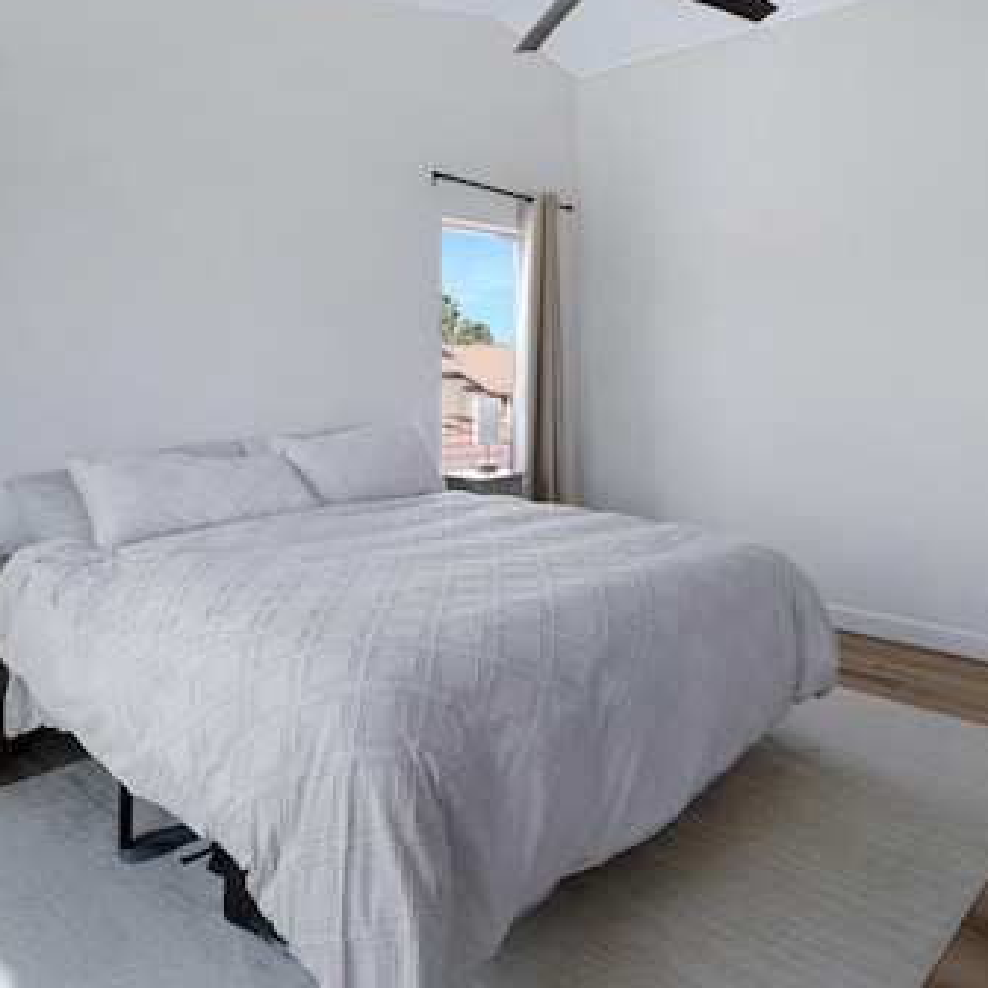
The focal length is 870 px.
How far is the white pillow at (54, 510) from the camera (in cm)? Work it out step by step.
Edges: (5, 482), (93, 541)
Actual size ~ 35.9 cm
Apparent size = sqrt((93 - 5)**2 + (541 - 482)**2) = 106 px
Depth = focal length * actual size / apparent size = 870 * 35.9 / 106 = 294.7 cm
